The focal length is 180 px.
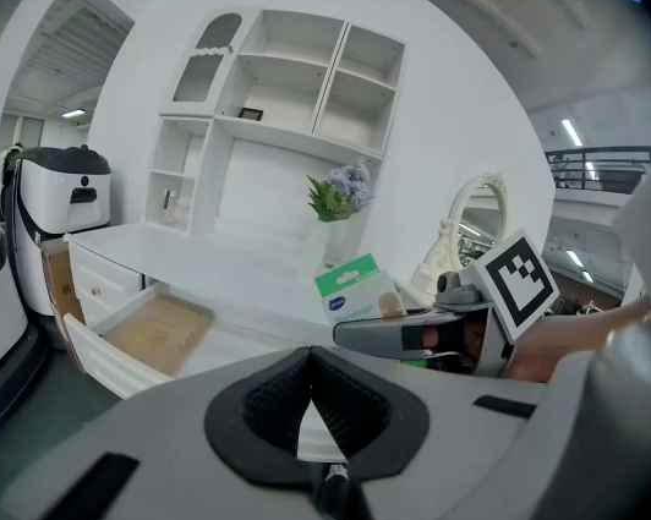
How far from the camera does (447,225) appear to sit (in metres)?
1.008

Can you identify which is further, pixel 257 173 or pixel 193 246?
pixel 257 173

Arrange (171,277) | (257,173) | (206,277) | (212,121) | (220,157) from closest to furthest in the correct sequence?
(171,277), (206,277), (212,121), (220,157), (257,173)

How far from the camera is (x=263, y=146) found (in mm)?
812

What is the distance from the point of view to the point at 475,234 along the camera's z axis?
1.189 meters

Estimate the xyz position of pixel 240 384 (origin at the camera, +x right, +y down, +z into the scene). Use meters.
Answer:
(-0.034, 0.052, 0.062)

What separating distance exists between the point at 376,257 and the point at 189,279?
2.945 ft

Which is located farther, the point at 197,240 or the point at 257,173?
the point at 257,173

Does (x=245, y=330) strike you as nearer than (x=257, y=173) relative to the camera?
Yes

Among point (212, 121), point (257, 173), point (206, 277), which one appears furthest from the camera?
point (257, 173)

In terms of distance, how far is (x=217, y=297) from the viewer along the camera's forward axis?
0.369m

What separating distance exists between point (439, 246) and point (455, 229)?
142 mm

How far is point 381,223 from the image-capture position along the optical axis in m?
0.980

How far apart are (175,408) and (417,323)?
5.81 inches

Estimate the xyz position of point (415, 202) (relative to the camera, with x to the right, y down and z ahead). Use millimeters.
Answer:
(504, -319, 971)

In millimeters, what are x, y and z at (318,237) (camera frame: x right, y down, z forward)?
(-20, -68, 563)

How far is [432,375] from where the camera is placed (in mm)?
72

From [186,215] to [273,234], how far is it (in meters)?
0.474

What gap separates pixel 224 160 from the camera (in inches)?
29.88

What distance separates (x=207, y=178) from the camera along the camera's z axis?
26.19 inches

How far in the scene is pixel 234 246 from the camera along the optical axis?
0.727 meters

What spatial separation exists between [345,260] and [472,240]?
1057 millimetres

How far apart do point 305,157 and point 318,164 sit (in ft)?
0.252
